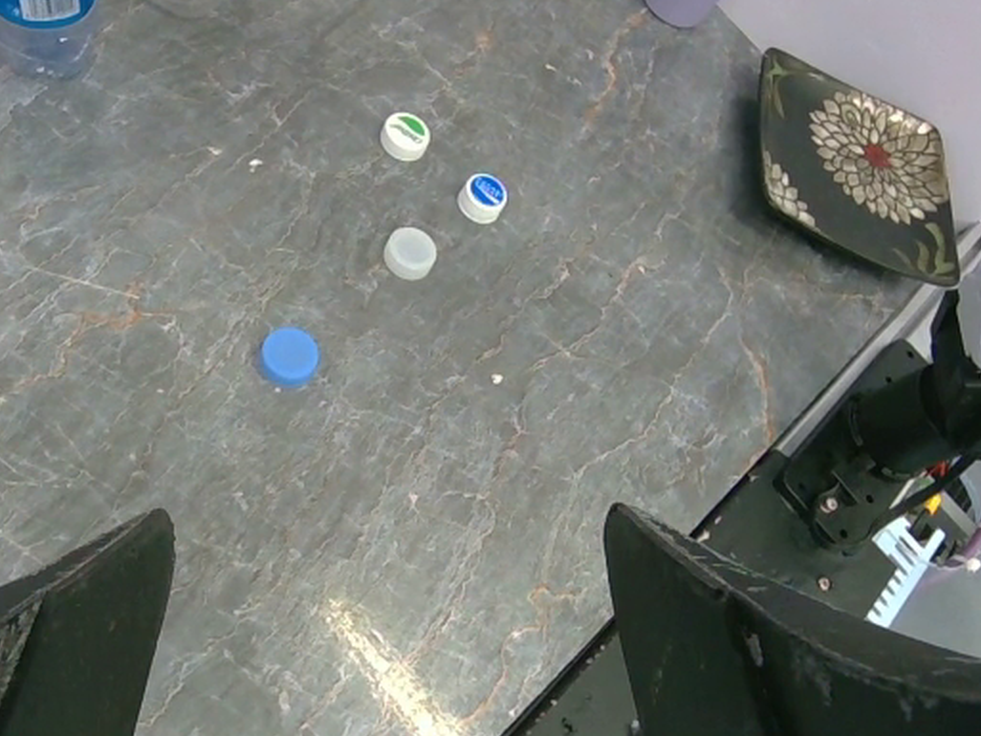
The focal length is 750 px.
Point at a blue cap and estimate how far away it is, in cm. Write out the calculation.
Location: (291, 350)
Edge pixels: (289, 327), (289, 387)
Size in the image = 387 − 327 = 60 px
True size ≈ 3.4 cm
Depth = focal length × true size ÷ size in the image = 750 × 3.4 ÷ 60 = 42.5 cm
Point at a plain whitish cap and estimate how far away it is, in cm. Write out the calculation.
Location: (410, 255)
Edge pixels: (410, 228), (410, 280)
Size in the image = 280 − 228 = 52 px
True size ≈ 3.4 cm
Depth = focal length × true size ÷ size in the image = 750 × 3.4 ÷ 52 = 49.0 cm
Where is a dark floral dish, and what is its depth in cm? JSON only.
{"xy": [855, 167], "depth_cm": 64.5}
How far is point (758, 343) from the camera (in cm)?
54.5
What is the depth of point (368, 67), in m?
0.53
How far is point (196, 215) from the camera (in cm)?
44.4
